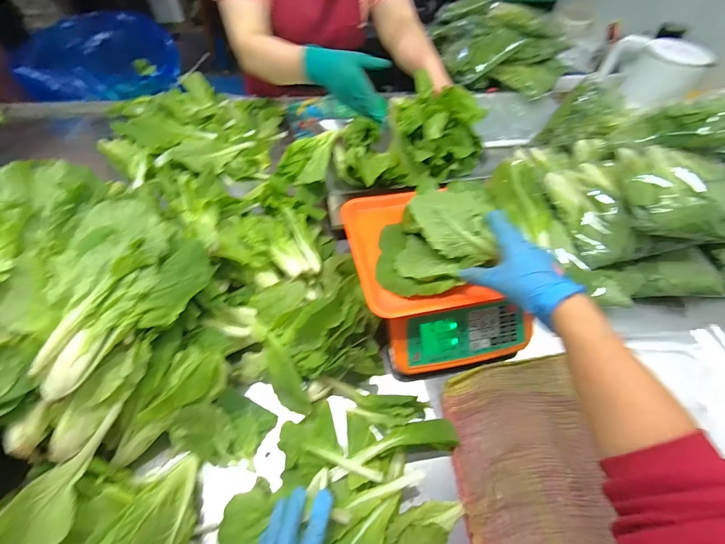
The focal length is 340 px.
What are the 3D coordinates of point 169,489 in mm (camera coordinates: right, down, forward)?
(-224, 252, 395)

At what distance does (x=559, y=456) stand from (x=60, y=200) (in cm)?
73.6

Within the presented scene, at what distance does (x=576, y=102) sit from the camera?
77.1 centimetres

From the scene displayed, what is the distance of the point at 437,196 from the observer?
0.50 metres

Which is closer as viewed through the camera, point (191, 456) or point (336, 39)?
point (191, 456)

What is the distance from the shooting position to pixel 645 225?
56.8 cm

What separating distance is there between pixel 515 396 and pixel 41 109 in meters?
1.24

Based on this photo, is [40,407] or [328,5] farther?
[328,5]

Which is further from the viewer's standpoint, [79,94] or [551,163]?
[79,94]

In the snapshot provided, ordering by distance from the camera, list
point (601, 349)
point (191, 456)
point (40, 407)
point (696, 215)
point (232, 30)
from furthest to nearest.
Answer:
point (232, 30) → point (696, 215) → point (191, 456) → point (40, 407) → point (601, 349)

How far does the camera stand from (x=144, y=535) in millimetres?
349

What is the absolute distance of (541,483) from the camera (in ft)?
1.48

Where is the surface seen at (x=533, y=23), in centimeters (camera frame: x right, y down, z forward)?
(51.3, -74.2, 102.1)

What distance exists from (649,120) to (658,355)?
447 millimetres

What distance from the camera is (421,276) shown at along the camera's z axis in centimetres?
47.1

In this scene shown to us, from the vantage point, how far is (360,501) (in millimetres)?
406

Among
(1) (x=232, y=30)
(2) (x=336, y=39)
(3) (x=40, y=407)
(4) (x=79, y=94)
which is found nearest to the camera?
(3) (x=40, y=407)

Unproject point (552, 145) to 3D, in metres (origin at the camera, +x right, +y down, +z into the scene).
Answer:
(0.487, -0.323, 0.872)

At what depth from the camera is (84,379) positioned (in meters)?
0.38

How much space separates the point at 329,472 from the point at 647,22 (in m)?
1.47

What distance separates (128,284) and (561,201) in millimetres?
726

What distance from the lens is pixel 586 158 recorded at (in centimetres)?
76.1

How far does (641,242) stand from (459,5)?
998 mm
